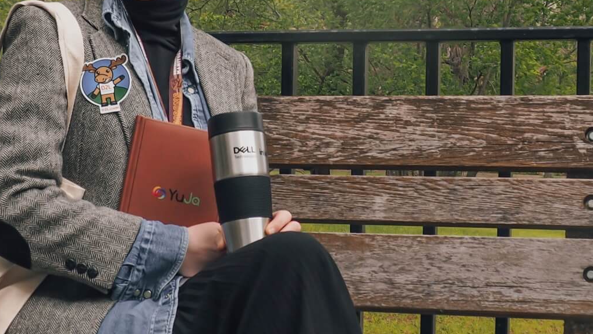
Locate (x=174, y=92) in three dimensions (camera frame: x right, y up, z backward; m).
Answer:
(-0.28, 0.17, -2.13)

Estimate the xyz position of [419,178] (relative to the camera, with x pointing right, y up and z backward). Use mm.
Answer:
(316, -28, -2324)

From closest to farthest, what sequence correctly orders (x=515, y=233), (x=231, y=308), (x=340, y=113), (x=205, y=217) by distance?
(x=231, y=308)
(x=205, y=217)
(x=340, y=113)
(x=515, y=233)

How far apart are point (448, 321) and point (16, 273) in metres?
7.12

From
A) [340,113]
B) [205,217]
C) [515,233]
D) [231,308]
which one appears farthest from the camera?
[515,233]

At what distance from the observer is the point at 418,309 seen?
92.4 inches

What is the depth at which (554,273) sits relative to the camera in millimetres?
2262

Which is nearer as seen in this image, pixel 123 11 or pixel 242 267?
pixel 242 267

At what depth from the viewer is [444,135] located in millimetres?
2365

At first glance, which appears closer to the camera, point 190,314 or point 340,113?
point 190,314

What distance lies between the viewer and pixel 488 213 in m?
2.30

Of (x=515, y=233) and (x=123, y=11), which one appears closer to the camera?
(x=123, y=11)

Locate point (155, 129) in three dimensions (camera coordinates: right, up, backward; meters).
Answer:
(-0.29, 0.08, -1.91)

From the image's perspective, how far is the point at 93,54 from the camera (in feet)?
6.61

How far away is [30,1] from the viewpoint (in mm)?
1977

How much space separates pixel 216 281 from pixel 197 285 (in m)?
0.05

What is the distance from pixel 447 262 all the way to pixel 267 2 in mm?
14179

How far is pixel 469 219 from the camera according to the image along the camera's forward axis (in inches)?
91.4

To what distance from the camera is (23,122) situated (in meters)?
1.84

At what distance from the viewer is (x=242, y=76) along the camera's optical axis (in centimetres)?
233

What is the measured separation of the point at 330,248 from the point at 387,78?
43.0 ft

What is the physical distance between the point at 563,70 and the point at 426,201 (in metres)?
13.6

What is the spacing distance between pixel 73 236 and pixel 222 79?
608 mm
